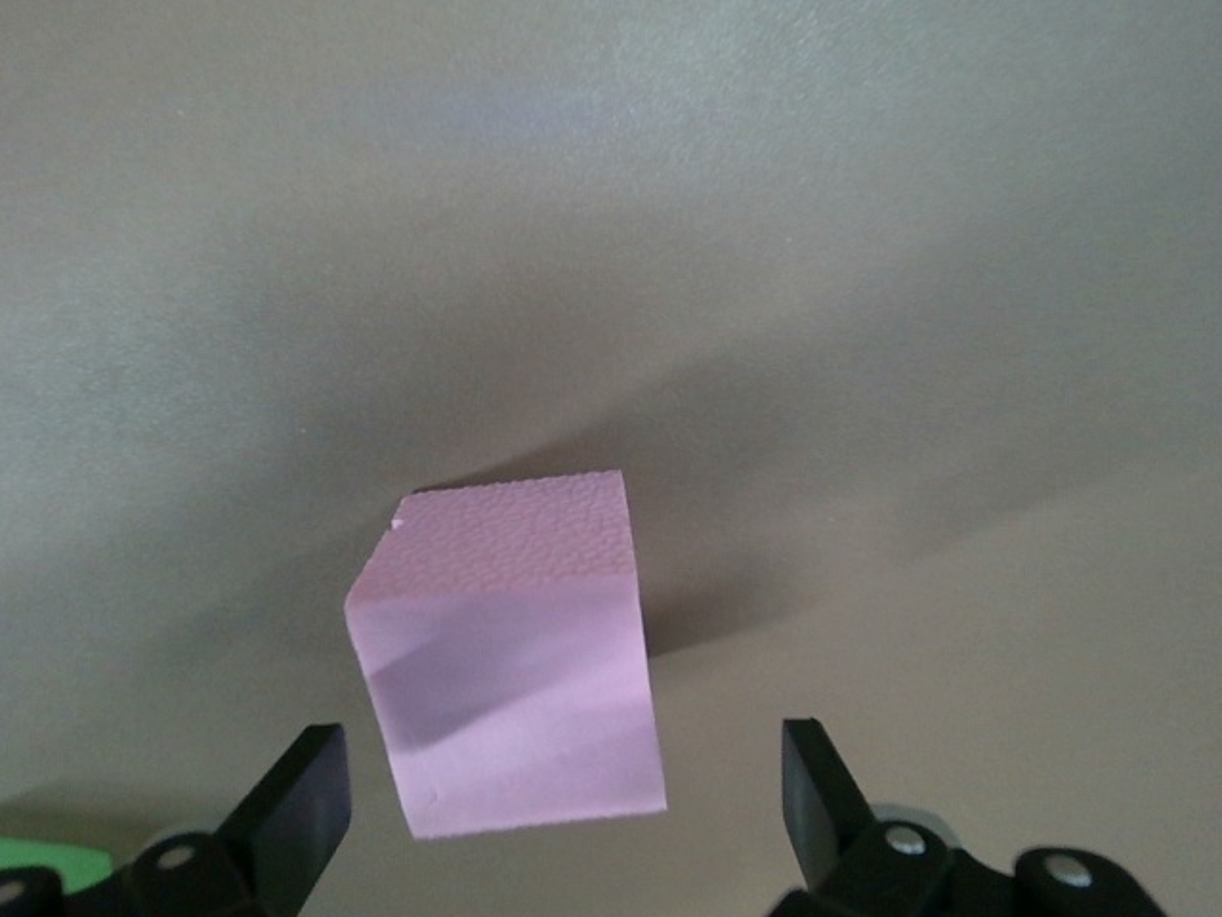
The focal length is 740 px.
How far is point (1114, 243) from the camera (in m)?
0.187
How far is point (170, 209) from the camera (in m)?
0.175
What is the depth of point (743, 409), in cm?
19.8
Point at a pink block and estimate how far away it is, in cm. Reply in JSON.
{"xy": [493, 606], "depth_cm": 14.6}
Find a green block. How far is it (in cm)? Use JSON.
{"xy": [83, 868], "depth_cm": 23.5}
